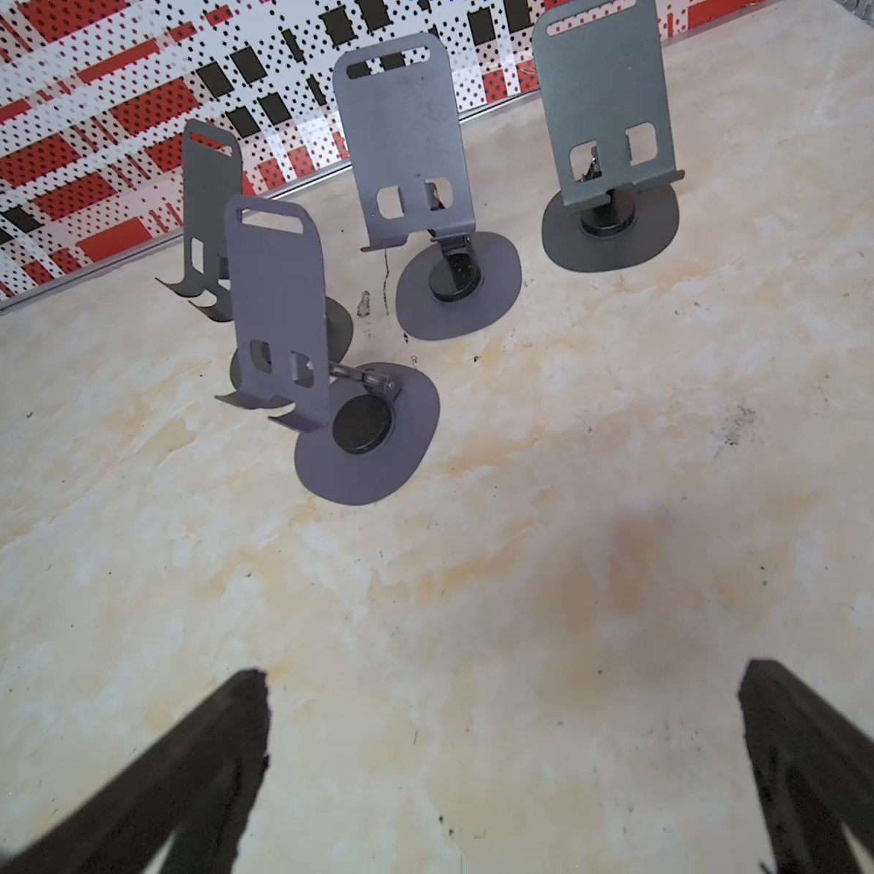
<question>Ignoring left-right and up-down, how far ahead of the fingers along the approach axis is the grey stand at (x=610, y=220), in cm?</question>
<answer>25.3 cm</answer>
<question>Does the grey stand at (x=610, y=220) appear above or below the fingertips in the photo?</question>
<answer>above</answer>
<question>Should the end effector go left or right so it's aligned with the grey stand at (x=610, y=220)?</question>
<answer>right</answer>
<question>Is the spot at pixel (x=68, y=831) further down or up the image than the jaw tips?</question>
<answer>down</answer>
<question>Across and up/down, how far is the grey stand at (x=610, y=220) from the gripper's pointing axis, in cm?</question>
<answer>right by 6.7 cm, up by 5.9 cm</answer>
